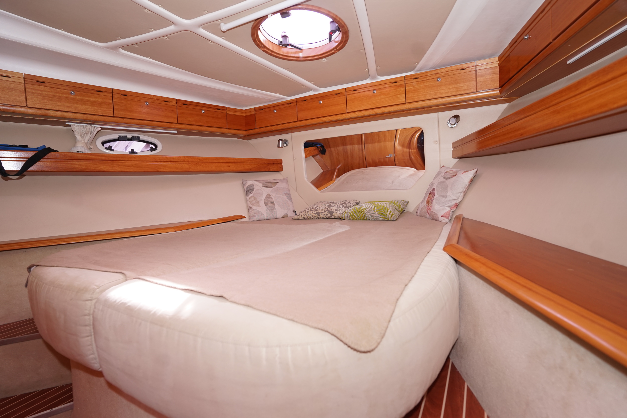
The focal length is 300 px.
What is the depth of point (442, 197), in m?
1.79
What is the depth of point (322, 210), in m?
2.27
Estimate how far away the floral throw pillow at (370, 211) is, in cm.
215.3
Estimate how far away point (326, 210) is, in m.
2.27
